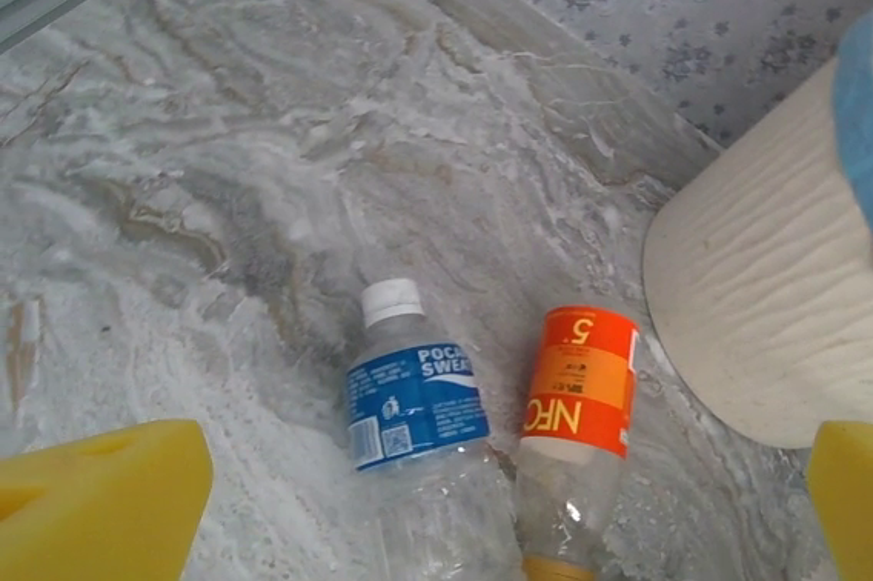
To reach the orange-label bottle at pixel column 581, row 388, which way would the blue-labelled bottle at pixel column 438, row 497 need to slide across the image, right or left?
right
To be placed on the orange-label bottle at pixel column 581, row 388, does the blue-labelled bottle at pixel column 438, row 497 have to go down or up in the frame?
up
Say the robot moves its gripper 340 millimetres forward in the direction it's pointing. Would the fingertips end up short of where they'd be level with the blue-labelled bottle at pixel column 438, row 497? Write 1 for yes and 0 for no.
0
